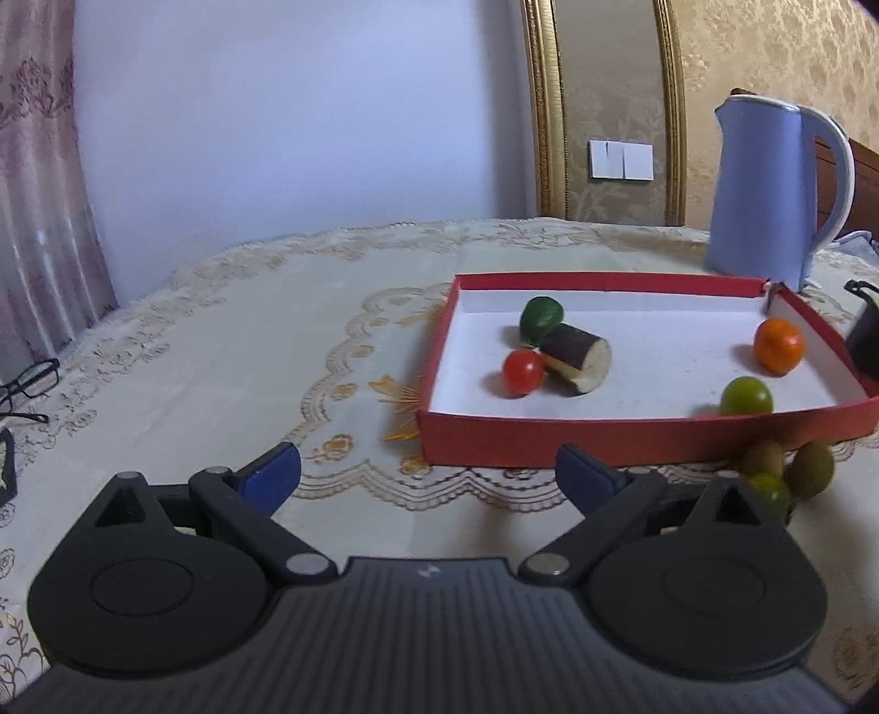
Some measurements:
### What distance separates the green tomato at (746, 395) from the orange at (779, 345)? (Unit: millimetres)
95 millimetres.

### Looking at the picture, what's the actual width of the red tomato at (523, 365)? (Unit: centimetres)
2.5 centimetres.

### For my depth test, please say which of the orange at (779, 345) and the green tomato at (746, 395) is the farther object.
The orange.

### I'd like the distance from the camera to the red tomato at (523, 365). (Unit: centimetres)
23.8 centimetres.

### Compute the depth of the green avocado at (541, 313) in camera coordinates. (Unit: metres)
0.285 metres.

